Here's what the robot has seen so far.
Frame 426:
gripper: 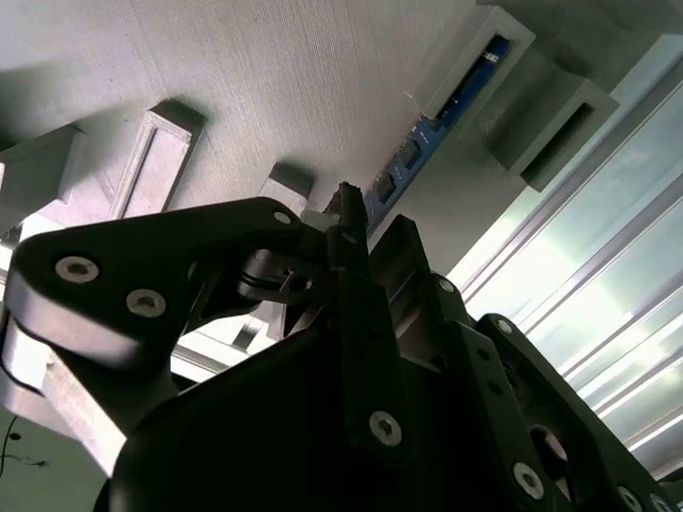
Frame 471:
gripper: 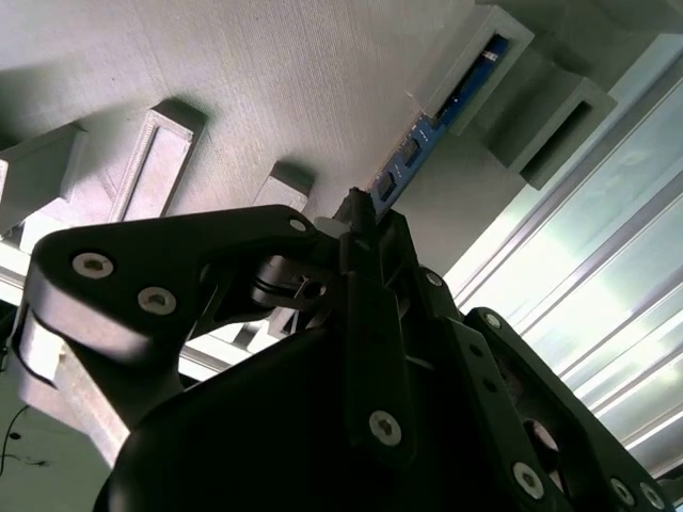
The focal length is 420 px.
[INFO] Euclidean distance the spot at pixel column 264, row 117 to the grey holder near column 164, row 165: 42 mm
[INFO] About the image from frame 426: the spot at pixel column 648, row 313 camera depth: 207 mm
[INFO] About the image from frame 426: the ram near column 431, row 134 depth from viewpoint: 138 mm
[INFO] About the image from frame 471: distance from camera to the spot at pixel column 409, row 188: 172 mm
